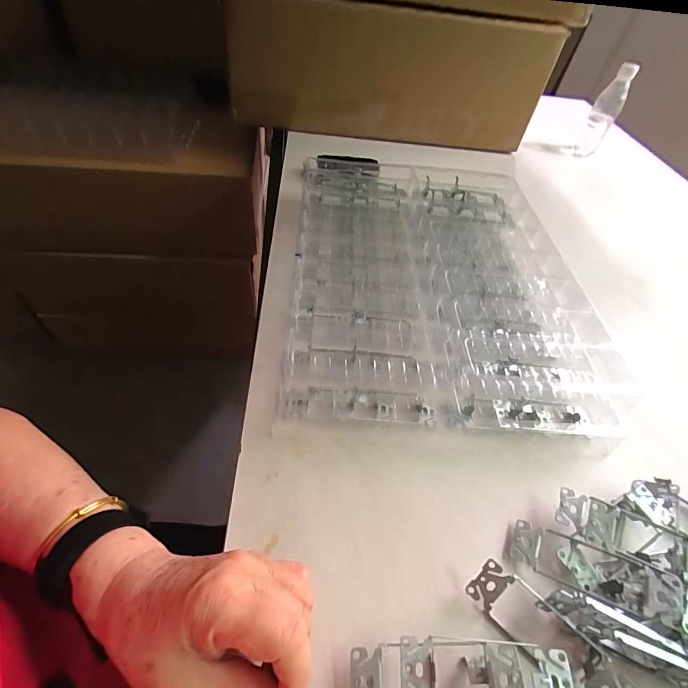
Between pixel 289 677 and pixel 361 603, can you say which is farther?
pixel 361 603

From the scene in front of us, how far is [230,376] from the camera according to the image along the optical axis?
1.272 m

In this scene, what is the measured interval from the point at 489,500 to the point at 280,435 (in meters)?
0.197

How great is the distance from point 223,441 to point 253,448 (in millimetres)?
1046

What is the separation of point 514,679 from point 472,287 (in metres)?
0.365

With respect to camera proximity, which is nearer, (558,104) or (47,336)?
(558,104)

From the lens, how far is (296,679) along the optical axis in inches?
7.83

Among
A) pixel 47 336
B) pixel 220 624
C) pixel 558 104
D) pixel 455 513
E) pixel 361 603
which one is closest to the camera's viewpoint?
pixel 220 624

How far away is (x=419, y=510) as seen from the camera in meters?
0.317

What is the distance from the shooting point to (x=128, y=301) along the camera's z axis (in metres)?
1.049

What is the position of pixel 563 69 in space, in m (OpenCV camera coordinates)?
(1.088, -1.360, 1.843)

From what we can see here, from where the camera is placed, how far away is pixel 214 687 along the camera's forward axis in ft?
0.676

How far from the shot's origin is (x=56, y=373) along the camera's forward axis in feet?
3.904

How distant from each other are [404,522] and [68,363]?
128.6 centimetres

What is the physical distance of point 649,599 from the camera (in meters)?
0.258

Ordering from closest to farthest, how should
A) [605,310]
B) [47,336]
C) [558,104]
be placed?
[605,310], [558,104], [47,336]

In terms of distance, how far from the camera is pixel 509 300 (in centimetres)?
46.0

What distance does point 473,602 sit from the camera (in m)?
0.278

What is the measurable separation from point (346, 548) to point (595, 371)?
0.308 meters

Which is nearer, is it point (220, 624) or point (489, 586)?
point (220, 624)

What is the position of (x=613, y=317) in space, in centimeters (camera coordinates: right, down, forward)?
(37.1, -3.7, 51.2)

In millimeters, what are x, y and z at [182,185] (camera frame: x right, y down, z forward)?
(-351, -345, 808)

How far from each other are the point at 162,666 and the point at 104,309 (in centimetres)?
107.3
